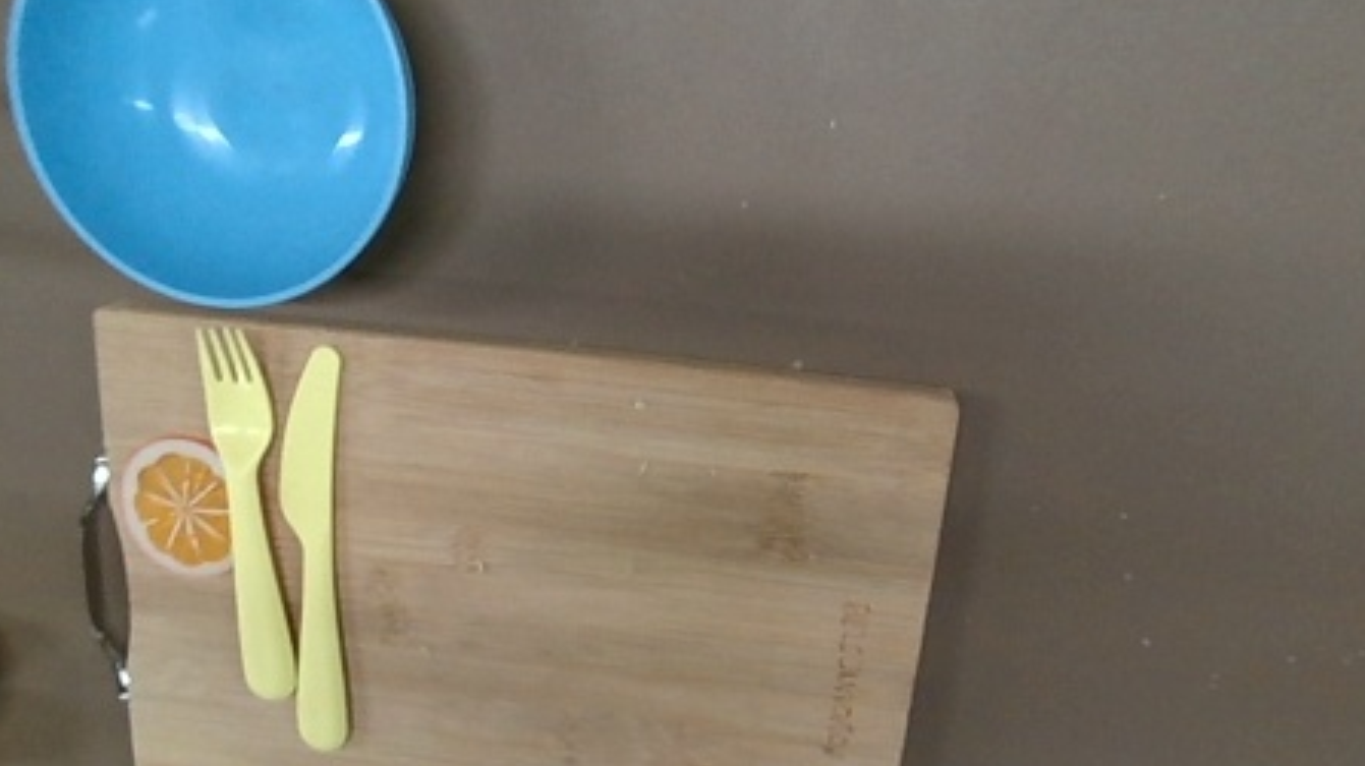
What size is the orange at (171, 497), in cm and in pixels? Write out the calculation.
Actual size: about 5.4 cm
Opposite edges: (166, 437), (178, 568)
Apparent size = sqrt((178 - 166)^2 + (568 - 437)^2) = 132 px
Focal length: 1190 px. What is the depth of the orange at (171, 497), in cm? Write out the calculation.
Depth = focal length * actual size / apparent size = 1190 * 5.4 / 132 = 48.7 cm
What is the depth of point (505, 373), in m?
0.441
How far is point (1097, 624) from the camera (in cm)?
45.8
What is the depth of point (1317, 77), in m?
0.386
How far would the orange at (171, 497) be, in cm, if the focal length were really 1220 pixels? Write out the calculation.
Depth = focal length * actual size / apparent size = 1220 * 5.4 / 132 = 49.9 cm
